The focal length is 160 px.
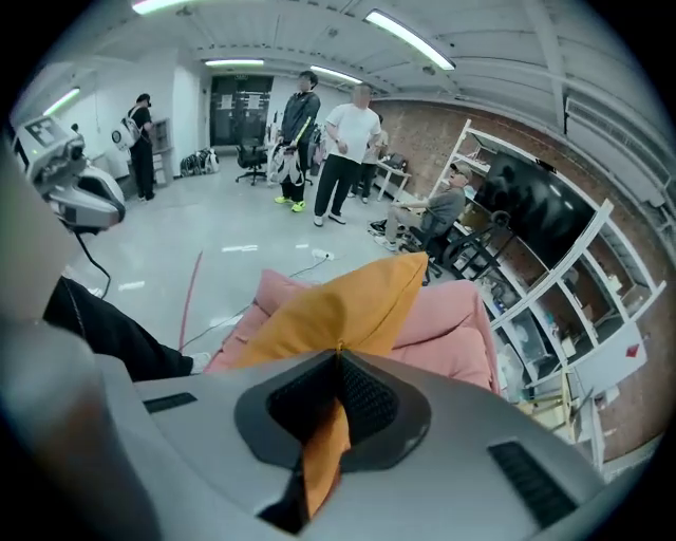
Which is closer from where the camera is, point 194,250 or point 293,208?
point 194,250

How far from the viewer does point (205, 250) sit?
4.151 ft

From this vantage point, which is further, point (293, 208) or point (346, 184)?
point (293, 208)

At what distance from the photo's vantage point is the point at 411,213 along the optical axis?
5.505 feet

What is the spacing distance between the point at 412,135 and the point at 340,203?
279.7 cm

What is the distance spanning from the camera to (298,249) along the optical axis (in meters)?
1.575

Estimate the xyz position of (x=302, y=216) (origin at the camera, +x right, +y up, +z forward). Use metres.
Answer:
(-0.496, 0.754, 2.044)

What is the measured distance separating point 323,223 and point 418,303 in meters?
1.832

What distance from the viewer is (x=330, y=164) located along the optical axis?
5.042 feet

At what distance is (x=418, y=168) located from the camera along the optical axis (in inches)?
112.19

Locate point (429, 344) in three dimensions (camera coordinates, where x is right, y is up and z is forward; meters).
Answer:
(0.230, -0.186, 0.361)

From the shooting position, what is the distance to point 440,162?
93.65 inches

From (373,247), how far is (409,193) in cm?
223.5

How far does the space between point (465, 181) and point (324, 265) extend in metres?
1.629

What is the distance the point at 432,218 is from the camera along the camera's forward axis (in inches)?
57.10

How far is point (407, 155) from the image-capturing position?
3.016m

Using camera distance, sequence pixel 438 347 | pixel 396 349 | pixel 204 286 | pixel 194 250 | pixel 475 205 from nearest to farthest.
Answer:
pixel 438 347
pixel 396 349
pixel 204 286
pixel 194 250
pixel 475 205
